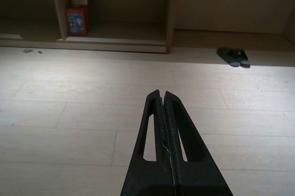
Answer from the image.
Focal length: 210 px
Set the gripper width for the slippers at (233,56): how wide is it? Use m. Tell me briefly.

0.22 metres or so.

Work out how far the red box at (76,20) is from the camera's viewpoint. Use m. Answer in a sentence.

It's roughly 1.58 metres from the lens.

Distance of the slippers at (233,56) from the lens? Use m. Answer in a sentence.

The camera is 1.61 metres from the slippers at (233,56).

